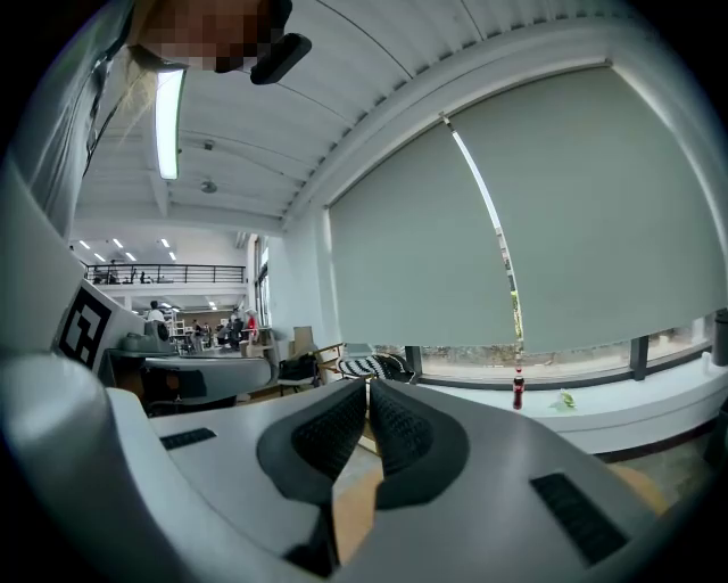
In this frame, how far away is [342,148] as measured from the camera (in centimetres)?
149.7

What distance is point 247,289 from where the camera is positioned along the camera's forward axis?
6042 mm

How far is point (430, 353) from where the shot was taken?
1.435 m

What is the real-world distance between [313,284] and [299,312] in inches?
24.08

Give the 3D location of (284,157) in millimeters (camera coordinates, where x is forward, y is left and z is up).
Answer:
(1576, 980, 1610)

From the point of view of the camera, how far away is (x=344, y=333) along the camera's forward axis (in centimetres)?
202.2

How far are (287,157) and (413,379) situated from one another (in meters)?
2.729

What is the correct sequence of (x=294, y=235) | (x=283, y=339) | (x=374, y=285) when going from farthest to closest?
(x=283, y=339) → (x=294, y=235) → (x=374, y=285)

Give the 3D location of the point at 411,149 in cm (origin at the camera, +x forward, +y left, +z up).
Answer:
(128.2, -39.6, 134.3)

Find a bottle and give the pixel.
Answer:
(518, 391)

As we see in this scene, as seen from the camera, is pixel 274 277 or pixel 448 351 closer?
pixel 448 351

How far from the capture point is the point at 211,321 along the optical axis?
5.635 meters

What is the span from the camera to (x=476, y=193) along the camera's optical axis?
973mm

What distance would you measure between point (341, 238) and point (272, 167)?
1.280 meters

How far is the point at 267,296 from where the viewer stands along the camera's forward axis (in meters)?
4.755

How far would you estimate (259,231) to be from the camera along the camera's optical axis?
2512mm

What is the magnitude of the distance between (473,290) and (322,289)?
1.607 m
